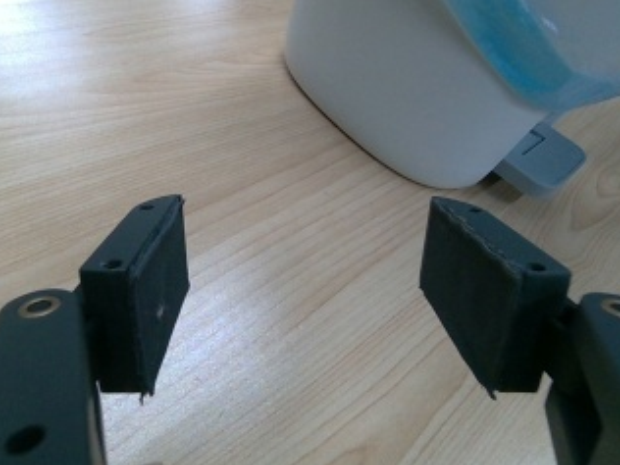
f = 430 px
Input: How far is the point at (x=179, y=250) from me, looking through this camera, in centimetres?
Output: 10.2 cm
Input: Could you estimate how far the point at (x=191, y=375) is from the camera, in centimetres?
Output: 16.5 cm
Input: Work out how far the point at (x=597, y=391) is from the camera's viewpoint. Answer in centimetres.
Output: 6.4 cm
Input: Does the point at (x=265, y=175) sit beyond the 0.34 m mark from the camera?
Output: No
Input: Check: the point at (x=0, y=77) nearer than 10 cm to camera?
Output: No
